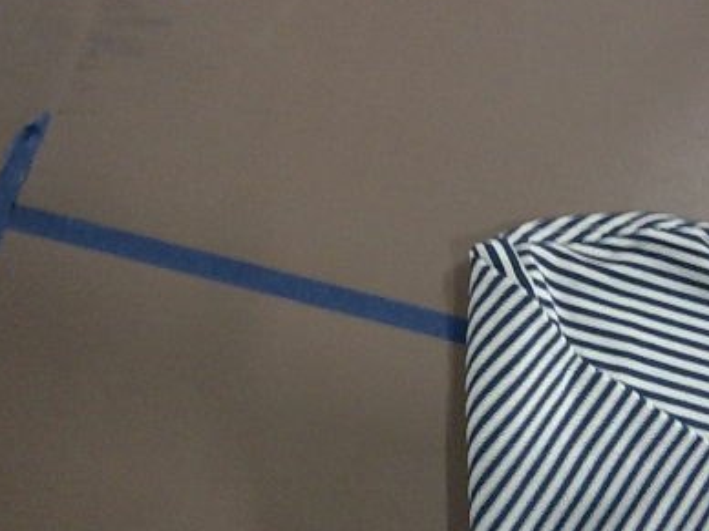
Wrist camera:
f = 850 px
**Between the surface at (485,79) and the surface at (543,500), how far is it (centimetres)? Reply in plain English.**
Just about 17.3 cm.

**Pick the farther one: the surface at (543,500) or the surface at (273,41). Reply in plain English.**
The surface at (273,41) is deeper.

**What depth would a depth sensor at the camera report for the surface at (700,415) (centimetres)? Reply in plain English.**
Somewhere near 30.8 cm.

